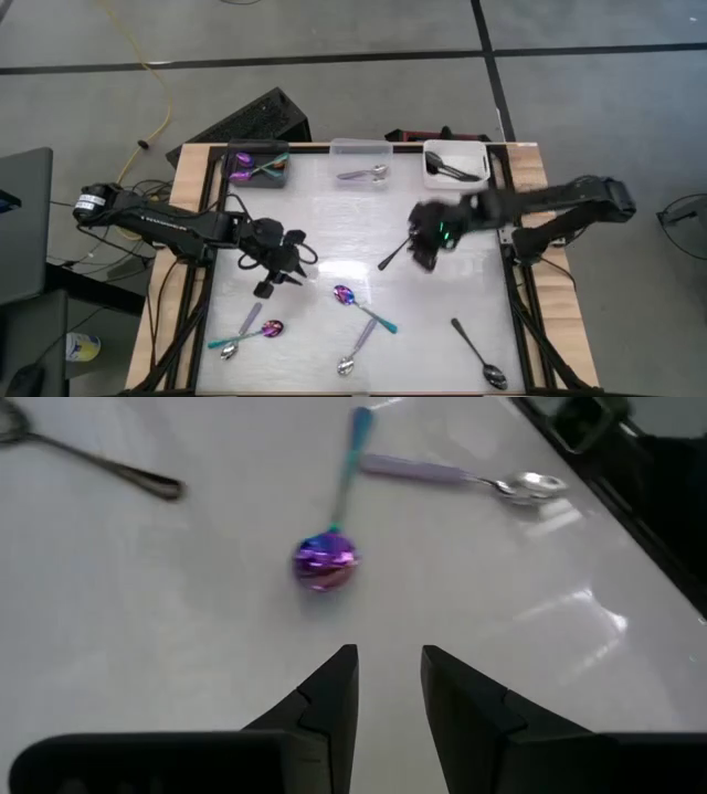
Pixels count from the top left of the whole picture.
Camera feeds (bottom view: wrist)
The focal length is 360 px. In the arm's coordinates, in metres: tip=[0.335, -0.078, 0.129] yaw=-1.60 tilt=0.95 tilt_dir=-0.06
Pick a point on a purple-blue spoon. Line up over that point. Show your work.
Purple-blue spoon: pixel (326, 563)
Spot straight below the gripper: (364, 747)
Offset right in the picture ≈ -0.026 m
Offset up in the picture ≈ 0.100 m
Picture right, in the arm's axes = (cos(yaw), sin(yaw)) = (cos(-1.60), sin(-1.60)) = (-0.029, -1.000)
Picture up, in the arm's axes = (-sin(yaw), cos(yaw)) = (1.000, -0.029)
Move = offset right · picture right + offset up · picture up = -0.026 · (-0.029, -1.000) + 0.100 · (1.000, -0.029) = (0.101, 0.023) m
New position = tip + move = (0.335, -0.078) + (0.101, 0.023) = (0.436, -0.055) m
Length of the move = √(0.101² + 0.023²) = 0.104 m
Lined up to begin with (within 0.02 m)? 0.104 ≥ 0.02, so no
